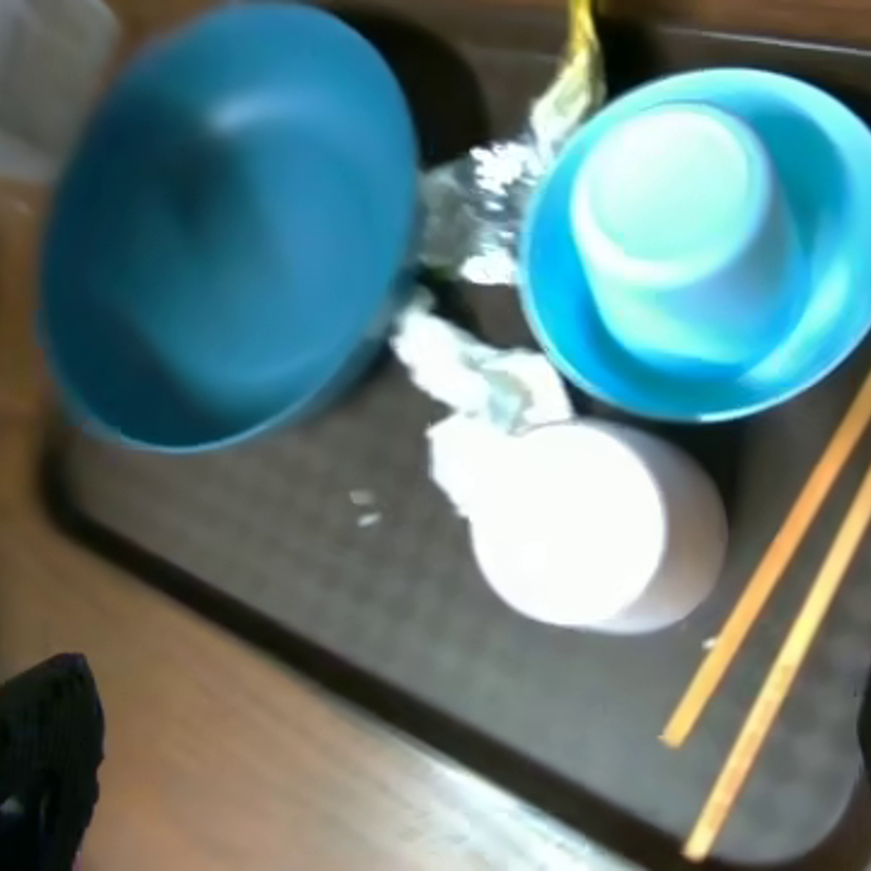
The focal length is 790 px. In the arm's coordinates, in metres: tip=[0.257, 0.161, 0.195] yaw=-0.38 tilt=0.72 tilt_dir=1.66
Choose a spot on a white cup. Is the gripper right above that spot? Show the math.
White cup: at (601, 540)
Going straight down, the gripper lands at: (674, 633)
Offset right in the image ≈ -0.008 m
Offset up in the image ≈ 0.028 m
Image right, in the arm's axes = (cos(yaw), sin(yaw)) = (cos(-0.38), sin(-0.38)) = (0.929, -0.371)
Image up, in the arm's axes = (-sin(yaw), cos(yaw)) = (0.371, 0.929)
Move = offset right · image right + offset up · image up = -0.008 · (0.929, -0.371) + 0.028 · (0.371, 0.929) = (0.003, 0.029) m
New position = tip + move = (0.257, 0.161) + (0.003, 0.029) = (0.260, 0.190) m
Length of the move = √(0.003² + 0.029²) = 0.029 m
Lined up (within 0.02 m)? 0.029 ≥ 0.02, so no
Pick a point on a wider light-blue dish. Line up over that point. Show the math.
Wider light-blue dish: at (231, 238)
Going straight down, the gripper lands at: (674, 633)
Offset right in the image ≈ -0.204 m
Offset up in the image ≈ 0.184 m
Image right, in the arm's axes = (cos(yaw), sin(yaw)) = (cos(-0.38), sin(-0.38)) = (0.929, -0.371)
Image up, in the arm's axes = (-sin(yaw), cos(yaw)) = (0.371, 0.929)
Move = offset right · image right + offset up · image up = -0.204 · (0.929, -0.371) + 0.184 · (0.371, 0.929) = (-0.121, 0.247) m
New position = tip + move = (0.257, 0.161) + (-0.121, 0.247) = (0.136, 0.408) m
Length of the move = √((-0.121)² + 0.247²) = 0.275 m
Lined up already (within 0.02 m)? 0.275 ≥ 0.02, so no
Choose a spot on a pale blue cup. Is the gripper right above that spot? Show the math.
Pale blue cup: at (681, 221)
Going straight down, the gripper lands at: (674, 633)
Offset right in the image ≈ 0.019 m
Offset up in the image ≈ 0.114 m
Image right, in the arm's axes = (cos(yaw), sin(yaw)) = (cos(-0.38), sin(-0.38)) = (0.929, -0.371)
Image up, in the arm's axes = (-sin(yaw), cos(yaw)) = (0.371, 0.929)
Move = offset right · image right + offset up · image up = 0.019 · (0.929, -0.371) + 0.114 · (0.371, 0.929) = (0.060, 0.099) m
New position = tip + move = (0.257, 0.161) + (0.060, 0.099) = (0.317, 0.260) m
Length of the move = √(0.060² + 0.099²) = 0.116 m
Lined up (within 0.02 m)? 0.116 ≥ 0.02, so no
